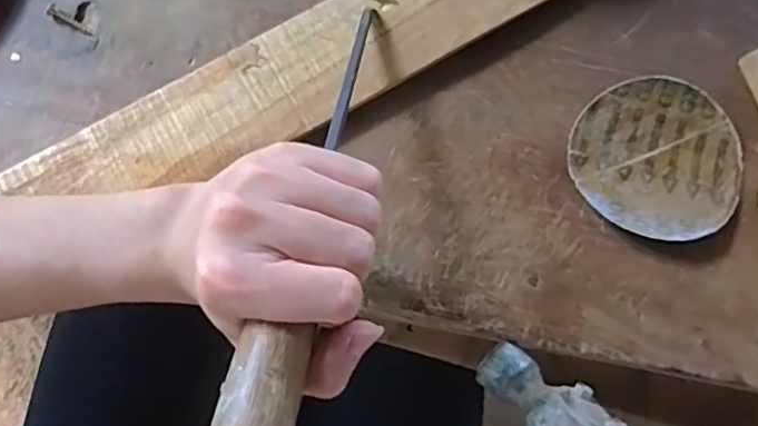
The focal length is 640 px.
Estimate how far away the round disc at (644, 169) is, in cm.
35.1
